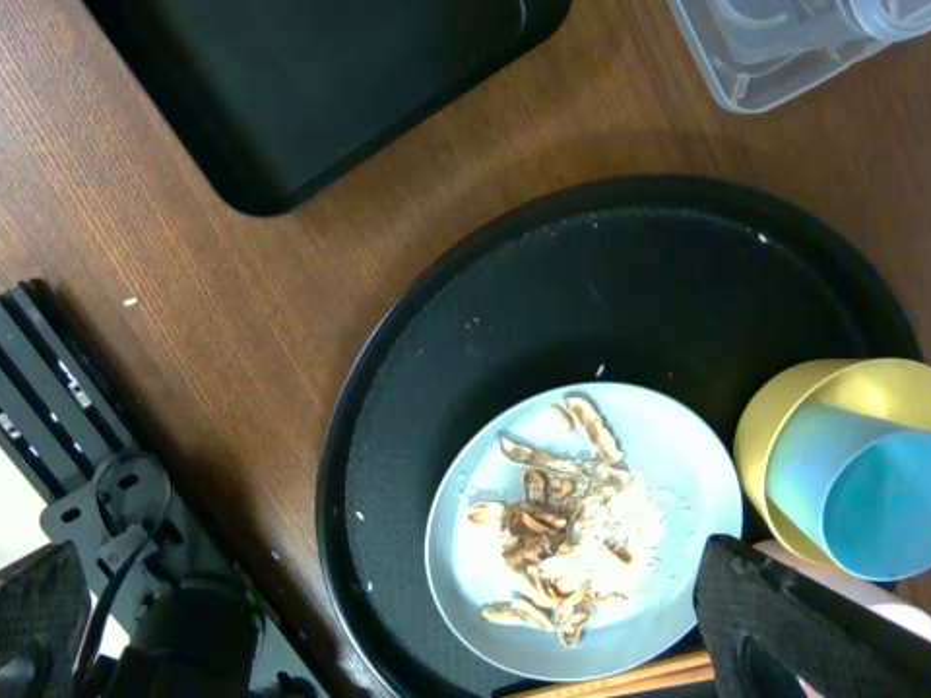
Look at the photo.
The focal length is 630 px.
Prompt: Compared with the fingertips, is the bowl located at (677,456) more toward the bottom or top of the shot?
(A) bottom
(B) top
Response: (B) top

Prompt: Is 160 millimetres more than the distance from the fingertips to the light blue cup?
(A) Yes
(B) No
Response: (B) No

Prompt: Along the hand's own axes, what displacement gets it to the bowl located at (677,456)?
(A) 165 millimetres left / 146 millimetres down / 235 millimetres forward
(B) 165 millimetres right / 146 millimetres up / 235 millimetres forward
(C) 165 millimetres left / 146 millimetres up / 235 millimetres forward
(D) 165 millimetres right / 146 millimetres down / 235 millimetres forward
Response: (D) 165 millimetres right / 146 millimetres down / 235 millimetres forward

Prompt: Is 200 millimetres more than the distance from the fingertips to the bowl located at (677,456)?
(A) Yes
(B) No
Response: (B) No

